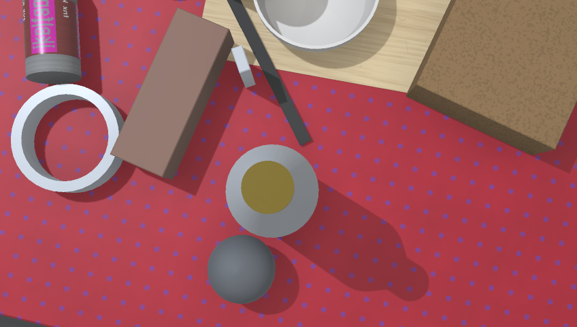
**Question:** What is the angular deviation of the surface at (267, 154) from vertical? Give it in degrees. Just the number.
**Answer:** 26

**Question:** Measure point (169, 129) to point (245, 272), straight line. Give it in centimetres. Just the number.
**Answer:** 13.4

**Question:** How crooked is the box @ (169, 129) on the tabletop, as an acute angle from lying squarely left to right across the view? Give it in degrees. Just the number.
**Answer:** 66

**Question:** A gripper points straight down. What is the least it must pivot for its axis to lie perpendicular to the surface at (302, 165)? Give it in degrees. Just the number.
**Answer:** 64

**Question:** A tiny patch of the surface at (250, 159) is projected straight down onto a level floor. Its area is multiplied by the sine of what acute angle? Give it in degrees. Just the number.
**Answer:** 25

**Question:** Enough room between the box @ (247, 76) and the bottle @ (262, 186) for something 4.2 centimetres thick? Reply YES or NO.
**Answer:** YES

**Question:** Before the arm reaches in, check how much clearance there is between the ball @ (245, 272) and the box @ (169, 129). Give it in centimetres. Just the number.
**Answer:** 7.2

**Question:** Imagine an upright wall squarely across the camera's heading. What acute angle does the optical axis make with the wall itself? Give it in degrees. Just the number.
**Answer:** 5

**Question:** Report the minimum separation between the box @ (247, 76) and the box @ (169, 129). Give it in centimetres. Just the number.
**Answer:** 1.2

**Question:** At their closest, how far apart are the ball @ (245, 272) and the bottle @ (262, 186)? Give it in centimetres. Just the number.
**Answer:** 0.9

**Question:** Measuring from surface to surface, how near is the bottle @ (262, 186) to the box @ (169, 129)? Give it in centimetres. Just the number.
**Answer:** 6.2

